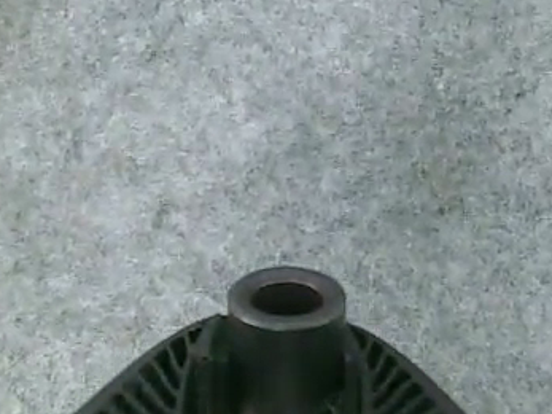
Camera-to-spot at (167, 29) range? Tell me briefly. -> 309 millimeters, roughly.
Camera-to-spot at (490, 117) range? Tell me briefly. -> 276 millimeters, roughly.
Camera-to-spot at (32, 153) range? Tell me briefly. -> 304 millimeters, roughly.
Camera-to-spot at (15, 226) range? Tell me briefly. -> 296 millimeters, roughly.
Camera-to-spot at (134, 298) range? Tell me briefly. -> 280 millimeters, roughly.
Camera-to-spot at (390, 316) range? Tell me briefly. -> 262 millimeters, roughly.
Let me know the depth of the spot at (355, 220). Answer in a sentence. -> It's 274 millimeters away.
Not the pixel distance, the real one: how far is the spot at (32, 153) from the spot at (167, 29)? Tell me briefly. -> Around 76 millimeters.
